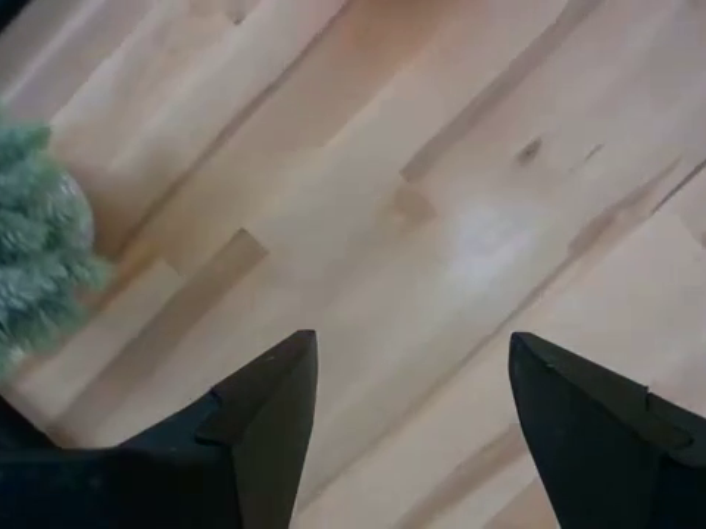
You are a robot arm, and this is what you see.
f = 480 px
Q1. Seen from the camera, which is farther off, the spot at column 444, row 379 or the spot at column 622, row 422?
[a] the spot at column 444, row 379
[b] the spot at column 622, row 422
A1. [a]

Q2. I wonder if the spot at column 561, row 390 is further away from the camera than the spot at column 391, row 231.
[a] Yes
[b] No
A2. [b]

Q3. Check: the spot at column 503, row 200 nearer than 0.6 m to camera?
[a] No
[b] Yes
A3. [b]

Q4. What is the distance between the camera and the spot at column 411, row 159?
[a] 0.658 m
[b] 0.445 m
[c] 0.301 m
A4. [c]

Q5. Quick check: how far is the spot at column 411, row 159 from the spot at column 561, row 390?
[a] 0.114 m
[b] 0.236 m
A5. [b]

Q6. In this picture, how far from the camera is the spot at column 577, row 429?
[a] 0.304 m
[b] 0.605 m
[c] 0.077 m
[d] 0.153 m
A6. [c]

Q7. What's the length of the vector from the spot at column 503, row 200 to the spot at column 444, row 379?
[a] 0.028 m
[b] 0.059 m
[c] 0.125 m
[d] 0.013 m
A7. [c]

